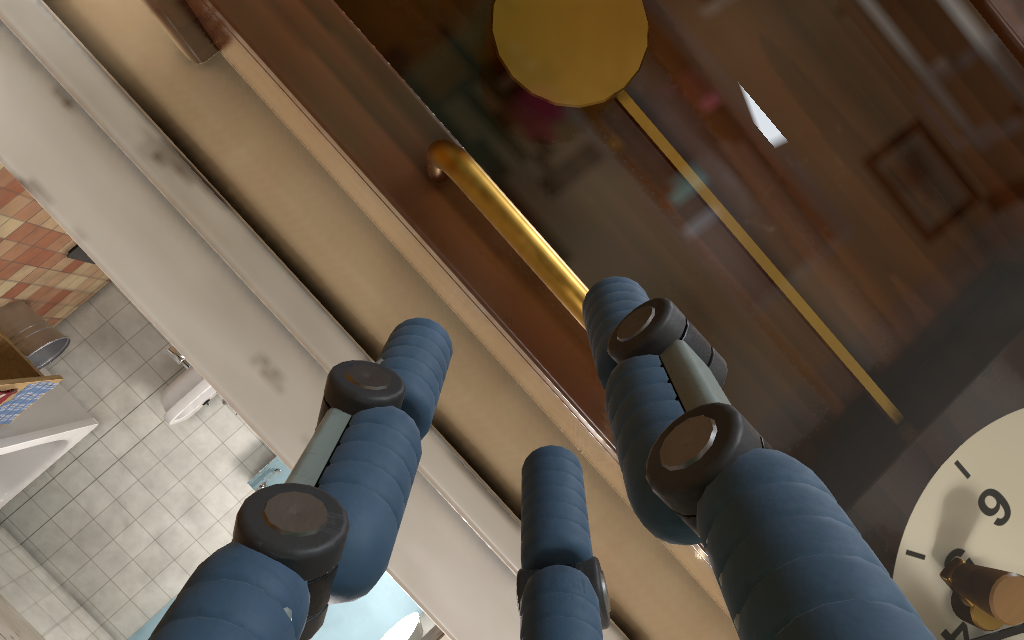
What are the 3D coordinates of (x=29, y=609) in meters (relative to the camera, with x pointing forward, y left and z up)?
(3.445, 2.335, -1.401)

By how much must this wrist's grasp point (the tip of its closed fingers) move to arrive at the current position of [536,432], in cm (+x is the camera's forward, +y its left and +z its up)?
(24.1, -1.0, -4.5)

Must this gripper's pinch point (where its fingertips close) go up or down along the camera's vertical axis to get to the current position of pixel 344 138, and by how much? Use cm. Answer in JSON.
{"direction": "up", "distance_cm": 8.6}

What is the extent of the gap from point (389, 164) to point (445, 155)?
39mm

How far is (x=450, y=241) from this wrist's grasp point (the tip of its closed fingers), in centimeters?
11.4

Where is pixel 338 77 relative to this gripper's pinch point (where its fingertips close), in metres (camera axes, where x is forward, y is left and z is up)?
(0.096, 0.068, 0.108)

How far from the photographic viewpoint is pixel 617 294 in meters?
0.155

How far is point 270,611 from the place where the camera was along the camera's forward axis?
0.084 metres

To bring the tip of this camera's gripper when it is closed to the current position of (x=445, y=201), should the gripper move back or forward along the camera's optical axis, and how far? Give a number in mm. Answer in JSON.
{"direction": "forward", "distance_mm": 100}

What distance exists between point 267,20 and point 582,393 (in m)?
0.180

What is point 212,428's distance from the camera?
3.893 metres

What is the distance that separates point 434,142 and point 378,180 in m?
0.034

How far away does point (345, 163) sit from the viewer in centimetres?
28.7

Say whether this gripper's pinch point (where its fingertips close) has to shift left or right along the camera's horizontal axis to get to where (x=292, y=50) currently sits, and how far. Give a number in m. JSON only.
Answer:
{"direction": "left", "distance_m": 0.084}

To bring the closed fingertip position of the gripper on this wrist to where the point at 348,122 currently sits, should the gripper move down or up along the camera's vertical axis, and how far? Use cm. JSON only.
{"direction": "up", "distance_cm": 9.2}

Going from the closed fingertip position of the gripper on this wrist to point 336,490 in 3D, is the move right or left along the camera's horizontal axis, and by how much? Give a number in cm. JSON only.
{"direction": "left", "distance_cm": 3.0}

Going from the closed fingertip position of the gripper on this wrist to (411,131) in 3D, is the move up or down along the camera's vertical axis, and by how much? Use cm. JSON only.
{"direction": "up", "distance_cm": 8.9}

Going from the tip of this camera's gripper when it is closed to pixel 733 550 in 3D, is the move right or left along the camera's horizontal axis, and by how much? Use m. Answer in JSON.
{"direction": "right", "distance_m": 0.019}

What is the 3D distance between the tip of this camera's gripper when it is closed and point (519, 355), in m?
0.125

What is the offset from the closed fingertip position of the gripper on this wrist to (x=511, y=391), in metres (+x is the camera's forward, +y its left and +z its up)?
(0.240, 0.004, -0.022)
